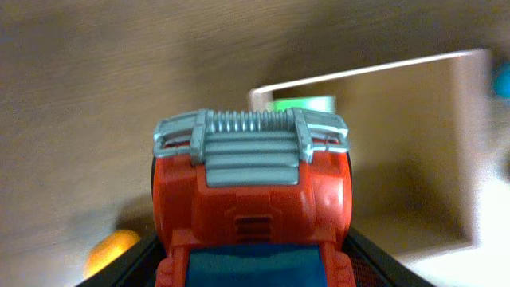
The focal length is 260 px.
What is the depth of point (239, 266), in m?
0.068
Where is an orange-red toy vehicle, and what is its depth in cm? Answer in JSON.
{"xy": [252, 192], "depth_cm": 6.8}
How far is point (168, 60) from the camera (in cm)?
30.0
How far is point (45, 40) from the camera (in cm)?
28.9
